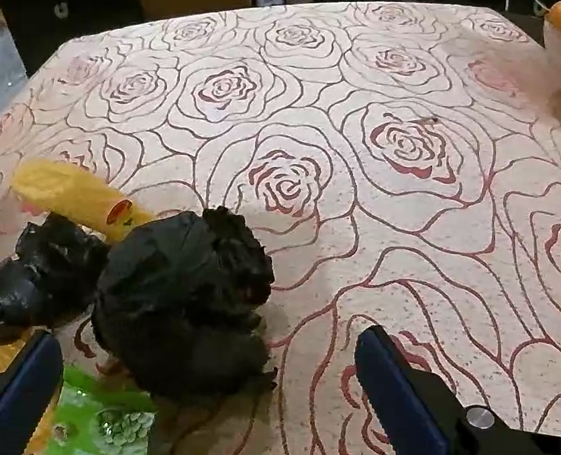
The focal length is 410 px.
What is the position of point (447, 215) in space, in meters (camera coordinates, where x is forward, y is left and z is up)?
(0.226, -0.097, 0.007)

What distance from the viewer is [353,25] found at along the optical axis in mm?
441

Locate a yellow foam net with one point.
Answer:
(72, 200)

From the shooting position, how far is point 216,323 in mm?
151

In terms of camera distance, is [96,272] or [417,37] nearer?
[96,272]

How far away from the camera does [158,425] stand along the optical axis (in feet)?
0.449

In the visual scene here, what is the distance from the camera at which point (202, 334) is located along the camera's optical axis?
14.6 cm

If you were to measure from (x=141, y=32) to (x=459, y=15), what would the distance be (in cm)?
43.2

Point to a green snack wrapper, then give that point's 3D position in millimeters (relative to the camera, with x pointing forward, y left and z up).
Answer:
(98, 441), at (130, 65, -82)

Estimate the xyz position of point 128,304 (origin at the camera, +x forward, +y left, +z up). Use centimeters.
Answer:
(13.5, 5.2, -2.7)

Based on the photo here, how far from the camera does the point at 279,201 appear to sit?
0.242 metres

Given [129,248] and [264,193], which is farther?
[264,193]

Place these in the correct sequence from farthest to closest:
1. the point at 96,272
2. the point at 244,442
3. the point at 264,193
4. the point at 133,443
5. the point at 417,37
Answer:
the point at 417,37, the point at 264,193, the point at 96,272, the point at 244,442, the point at 133,443

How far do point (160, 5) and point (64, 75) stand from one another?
3.070 ft

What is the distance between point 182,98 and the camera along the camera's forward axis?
34.2 centimetres

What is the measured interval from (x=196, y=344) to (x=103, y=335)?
3.6 centimetres

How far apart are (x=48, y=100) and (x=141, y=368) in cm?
36.5

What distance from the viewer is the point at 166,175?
26.7cm

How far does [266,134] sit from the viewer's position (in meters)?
0.291
